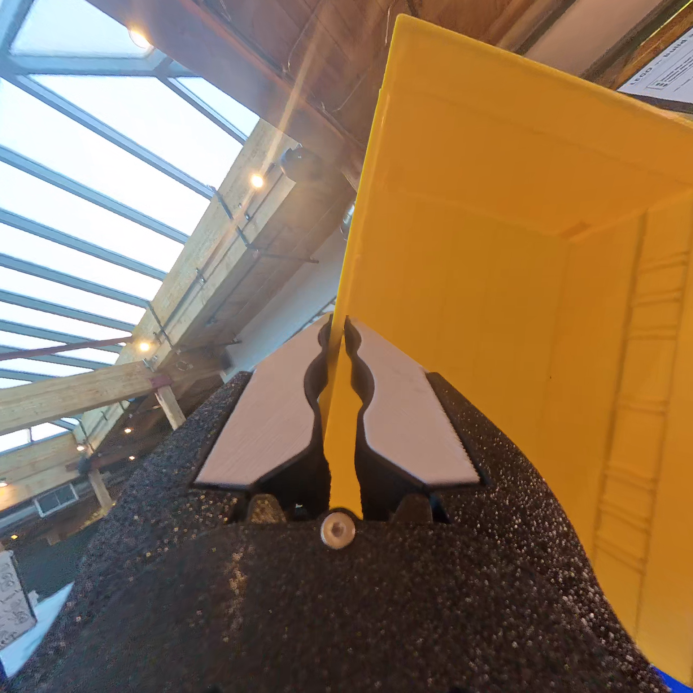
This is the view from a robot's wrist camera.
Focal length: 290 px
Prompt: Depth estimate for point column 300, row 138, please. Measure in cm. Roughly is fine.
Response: 227

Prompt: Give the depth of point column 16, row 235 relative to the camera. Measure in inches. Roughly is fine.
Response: 145

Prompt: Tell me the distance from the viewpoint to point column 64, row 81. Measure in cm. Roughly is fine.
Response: 274

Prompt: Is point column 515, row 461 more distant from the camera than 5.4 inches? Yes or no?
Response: no

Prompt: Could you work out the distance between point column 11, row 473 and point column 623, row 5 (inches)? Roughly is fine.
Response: 393

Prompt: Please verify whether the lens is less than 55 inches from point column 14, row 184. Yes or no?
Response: no

